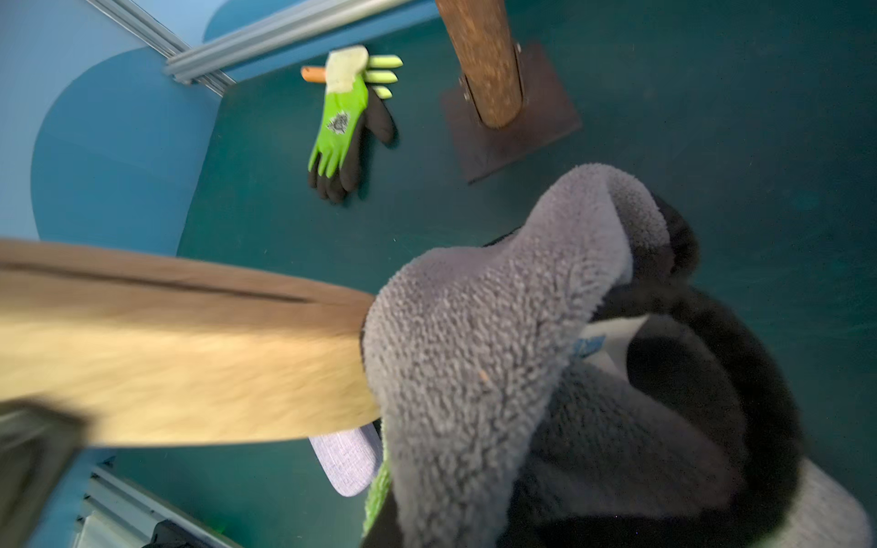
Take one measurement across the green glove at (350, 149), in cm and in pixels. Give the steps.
True size ≈ 23.3 cm
Endpoints: (341, 201), (368, 55)
Apparent size = √((368 − 341)² + (201 − 55)²) = 148 px
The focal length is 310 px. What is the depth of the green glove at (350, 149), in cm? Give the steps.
Distance = focal length × true size ÷ apparent size = 310 × 23.3 ÷ 148 = 48.8 cm
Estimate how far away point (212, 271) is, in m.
0.09
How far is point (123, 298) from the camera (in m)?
0.07
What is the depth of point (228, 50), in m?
0.60
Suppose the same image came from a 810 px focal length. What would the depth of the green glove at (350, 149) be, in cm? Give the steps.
Distance = focal length × true size ÷ apparent size = 810 × 23.3 ÷ 148 = 127.5 cm
